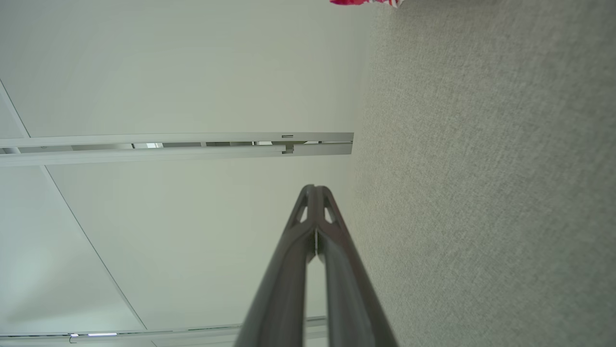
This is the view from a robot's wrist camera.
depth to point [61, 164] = 69 centimetres
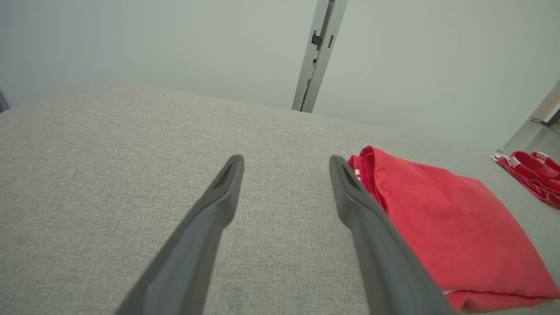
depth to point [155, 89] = 41 centimetres
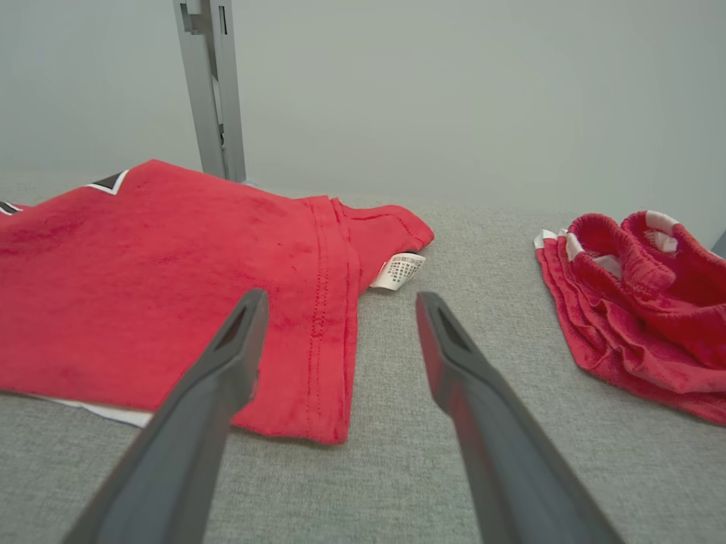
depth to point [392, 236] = 27 centimetres
